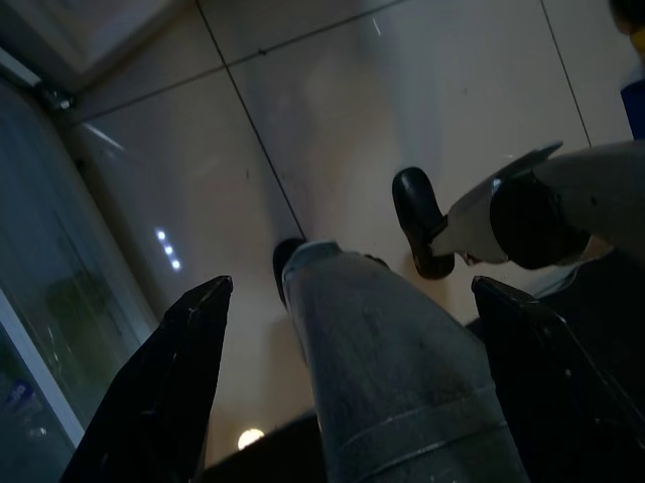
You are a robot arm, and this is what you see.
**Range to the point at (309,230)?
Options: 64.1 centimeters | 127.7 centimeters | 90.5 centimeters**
64.1 centimeters

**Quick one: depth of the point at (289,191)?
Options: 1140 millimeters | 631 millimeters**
631 millimeters

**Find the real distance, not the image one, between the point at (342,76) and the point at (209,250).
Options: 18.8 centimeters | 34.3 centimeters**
34.3 centimeters

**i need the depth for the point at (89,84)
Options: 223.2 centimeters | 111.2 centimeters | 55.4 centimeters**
55.4 centimeters

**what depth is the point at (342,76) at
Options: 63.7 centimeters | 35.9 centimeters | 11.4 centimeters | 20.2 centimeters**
63.7 centimeters

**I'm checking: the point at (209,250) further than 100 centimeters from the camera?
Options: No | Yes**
No

